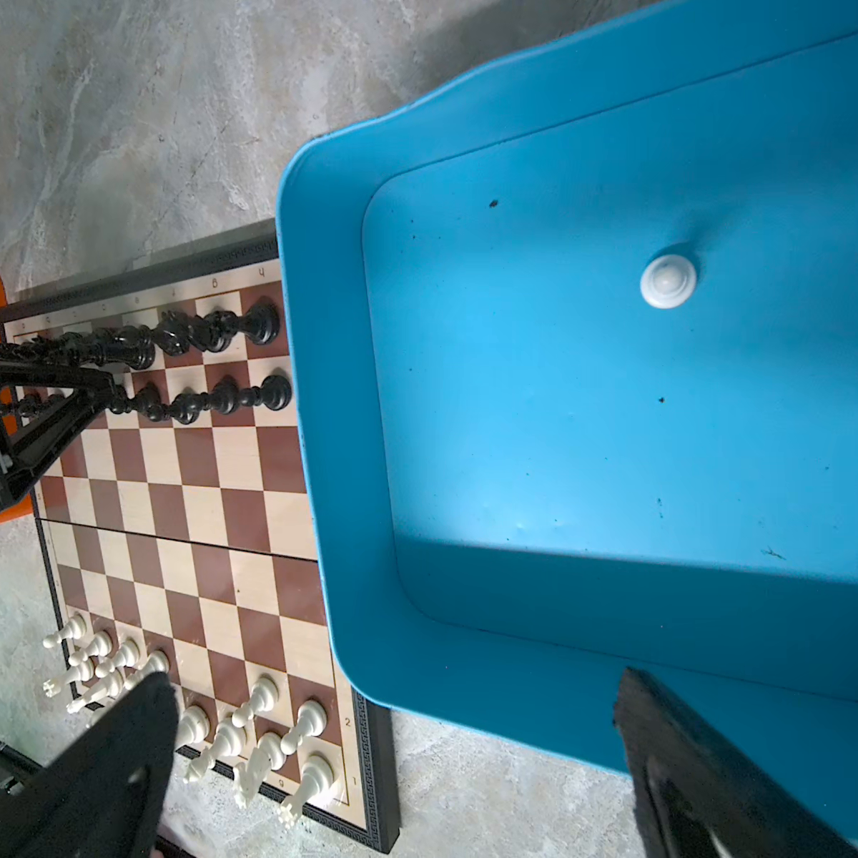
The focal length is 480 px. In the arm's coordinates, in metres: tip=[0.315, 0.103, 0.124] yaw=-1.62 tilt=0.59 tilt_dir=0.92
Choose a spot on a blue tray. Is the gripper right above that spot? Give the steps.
Blue tray: at (327, 372)
Going straight down, the gripper lands at: (526, 517)
Offset right in the picture: about -0.067 m
Offset up in the picture: about 0.055 m
Picture right, in the arm's axes = (cos(yaw), sin(yaw)) = (cos(-1.62), sin(-1.62)) = (-0.049, -0.999)
Picture up, in the arm's axes = (-sin(yaw), cos(yaw)) = (0.999, -0.049)
Move = offset right * picture right + offset up * picture up = -0.067 * (-0.049, -0.999) + 0.055 * (0.999, -0.049) = (0.058, 0.064) m
Target = tip + move = (0.315, 0.103) + (0.058, 0.064) = (0.373, 0.167) m
Length of the move = sqrt(0.058^2 + 0.064^2) = 0.086 m
Lined up (within 0.02 m)? 0.086 >= 0.02, so no
